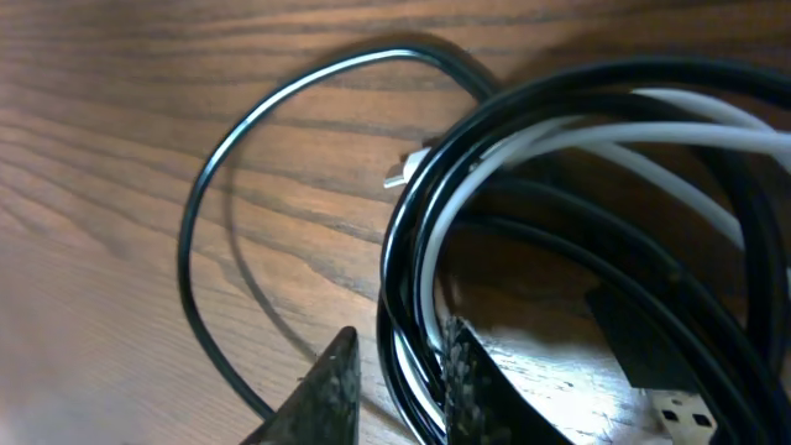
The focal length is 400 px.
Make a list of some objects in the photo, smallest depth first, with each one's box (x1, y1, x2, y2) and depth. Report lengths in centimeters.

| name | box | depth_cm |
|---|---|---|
| white cable | [633, 88, 791, 174] | 6.8 |
| black cable | [177, 43, 791, 444] | 7.1 |
| white cable | [578, 142, 744, 250] | 7.7 |
| black cable | [480, 176, 791, 424] | 8.1 |
| white plug | [649, 391, 717, 445] | 8.2 |
| white cable | [418, 122, 791, 350] | 8.3 |
| white plug | [383, 147, 430, 189] | 10.3 |
| white cable | [393, 333, 445, 433] | 10.4 |

